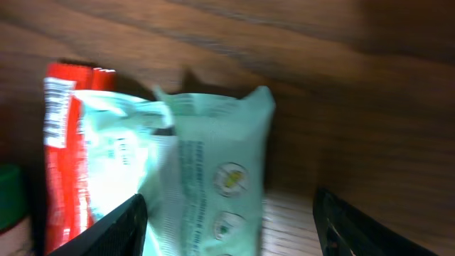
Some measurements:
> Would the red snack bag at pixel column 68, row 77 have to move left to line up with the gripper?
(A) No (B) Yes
(A)
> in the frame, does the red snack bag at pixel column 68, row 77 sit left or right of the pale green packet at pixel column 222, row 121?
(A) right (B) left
(B)
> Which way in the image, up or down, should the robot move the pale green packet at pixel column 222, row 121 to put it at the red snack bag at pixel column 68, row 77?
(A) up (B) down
(A)
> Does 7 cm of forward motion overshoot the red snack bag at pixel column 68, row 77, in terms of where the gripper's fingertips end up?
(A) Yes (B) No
(A)
